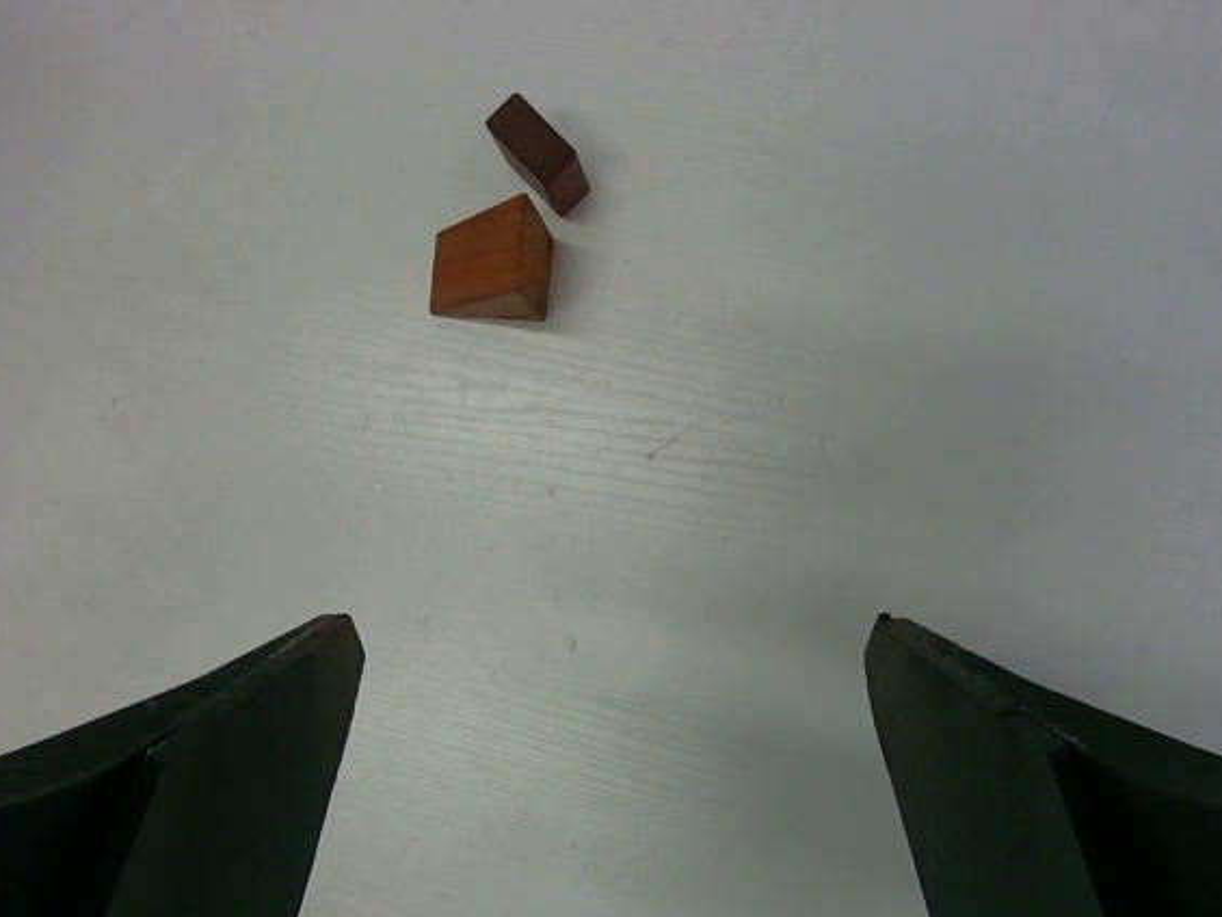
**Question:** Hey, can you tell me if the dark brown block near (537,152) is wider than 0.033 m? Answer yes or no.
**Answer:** No.

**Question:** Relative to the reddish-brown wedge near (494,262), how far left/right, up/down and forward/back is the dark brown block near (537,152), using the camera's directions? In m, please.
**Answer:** 0.013 m right, 0.035 m up and 0.001 m forward.

